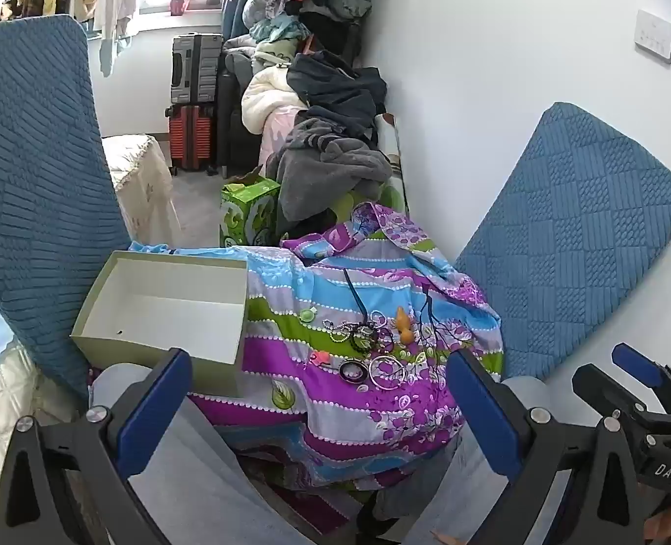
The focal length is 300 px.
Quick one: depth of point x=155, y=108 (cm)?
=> 171.4 centimeters
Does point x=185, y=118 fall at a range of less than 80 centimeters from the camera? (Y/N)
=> N
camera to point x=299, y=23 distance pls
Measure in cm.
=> 110.7 centimeters
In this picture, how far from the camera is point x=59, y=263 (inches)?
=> 11.3 inches
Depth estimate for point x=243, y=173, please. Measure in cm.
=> 160.7 centimeters
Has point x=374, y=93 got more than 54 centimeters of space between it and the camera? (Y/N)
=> Y
